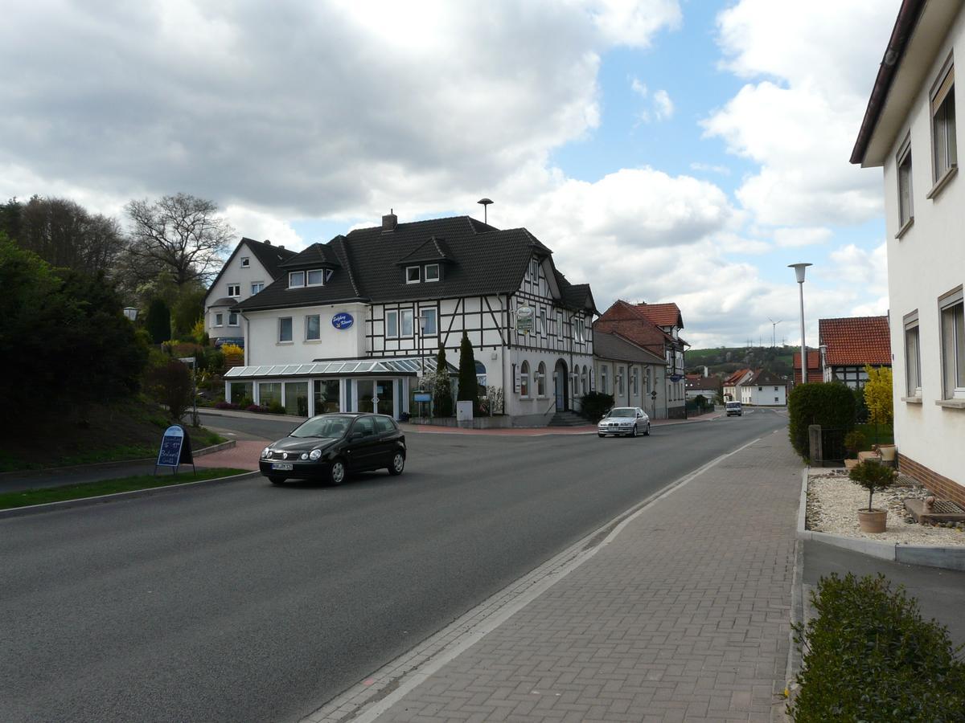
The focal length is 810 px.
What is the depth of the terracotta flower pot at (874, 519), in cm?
918.8
